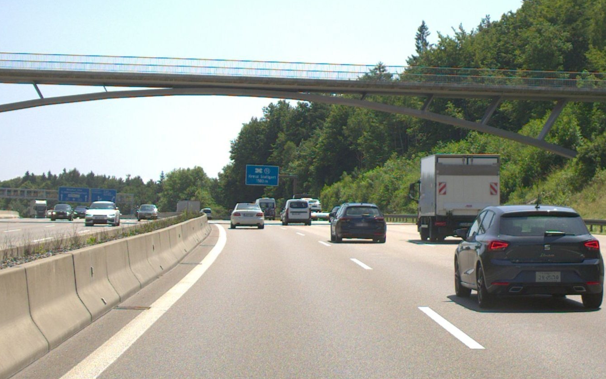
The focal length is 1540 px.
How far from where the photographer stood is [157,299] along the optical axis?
2277 cm

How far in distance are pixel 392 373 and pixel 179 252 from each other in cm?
2040

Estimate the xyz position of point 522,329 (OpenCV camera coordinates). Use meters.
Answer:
(2.56, 1.62, 17.93)

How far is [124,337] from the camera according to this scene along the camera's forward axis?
16.5 m

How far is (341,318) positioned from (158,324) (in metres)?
2.49

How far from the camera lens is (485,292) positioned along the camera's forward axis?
879 inches

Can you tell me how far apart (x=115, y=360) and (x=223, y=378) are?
164cm

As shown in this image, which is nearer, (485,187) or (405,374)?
(405,374)

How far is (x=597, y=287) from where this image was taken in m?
19.3

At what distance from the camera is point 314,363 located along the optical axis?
14.1m

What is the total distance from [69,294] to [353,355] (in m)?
3.63

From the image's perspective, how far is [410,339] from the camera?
657 inches

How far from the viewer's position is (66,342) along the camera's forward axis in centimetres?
1535

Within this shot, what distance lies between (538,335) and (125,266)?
7734mm

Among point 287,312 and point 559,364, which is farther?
point 287,312

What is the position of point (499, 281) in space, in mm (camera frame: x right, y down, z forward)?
(2617, 1212, 20490)

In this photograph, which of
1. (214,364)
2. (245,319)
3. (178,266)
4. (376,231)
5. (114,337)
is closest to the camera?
(214,364)

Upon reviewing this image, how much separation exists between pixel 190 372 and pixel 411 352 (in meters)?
2.76

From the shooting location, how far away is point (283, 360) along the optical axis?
14.4m

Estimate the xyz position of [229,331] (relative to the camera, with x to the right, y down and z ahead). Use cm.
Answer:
(-82, 160, 1742)

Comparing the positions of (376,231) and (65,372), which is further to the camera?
(376,231)

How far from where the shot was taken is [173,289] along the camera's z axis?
994 inches

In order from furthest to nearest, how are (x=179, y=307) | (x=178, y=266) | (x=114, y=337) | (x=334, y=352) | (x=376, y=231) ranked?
(x=376, y=231) > (x=178, y=266) > (x=179, y=307) > (x=114, y=337) > (x=334, y=352)
